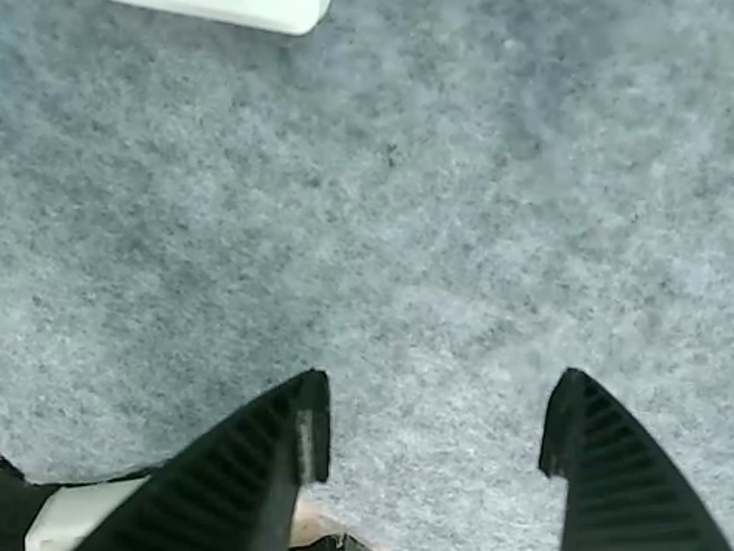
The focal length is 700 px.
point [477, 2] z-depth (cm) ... 13.3
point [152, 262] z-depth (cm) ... 17.3
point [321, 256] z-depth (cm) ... 16.7
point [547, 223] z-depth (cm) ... 15.7
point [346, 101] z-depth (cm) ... 14.7
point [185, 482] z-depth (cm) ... 9.7
